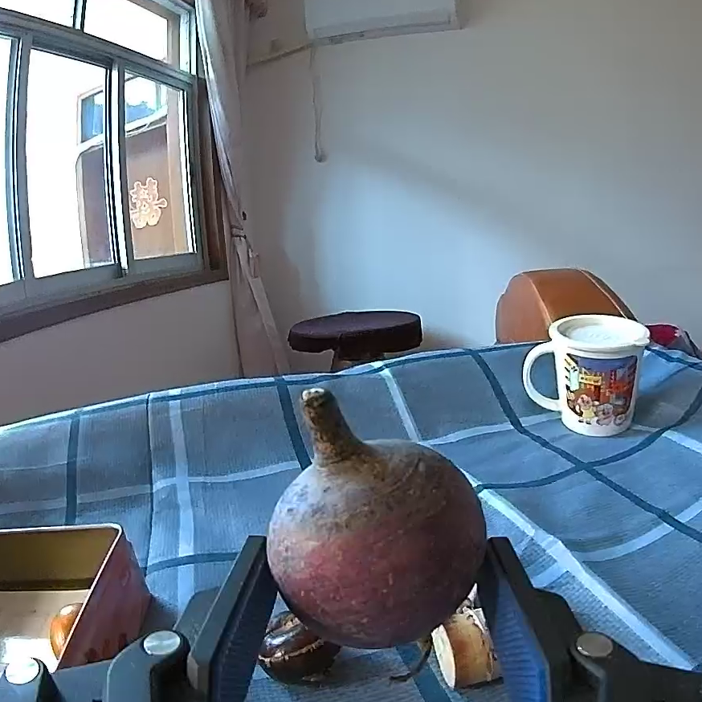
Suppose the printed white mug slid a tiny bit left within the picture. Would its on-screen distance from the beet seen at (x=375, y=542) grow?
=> no
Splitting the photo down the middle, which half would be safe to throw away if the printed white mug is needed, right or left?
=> left
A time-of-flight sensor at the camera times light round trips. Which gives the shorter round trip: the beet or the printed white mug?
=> the beet
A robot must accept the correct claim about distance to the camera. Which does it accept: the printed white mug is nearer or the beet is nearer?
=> the beet is nearer
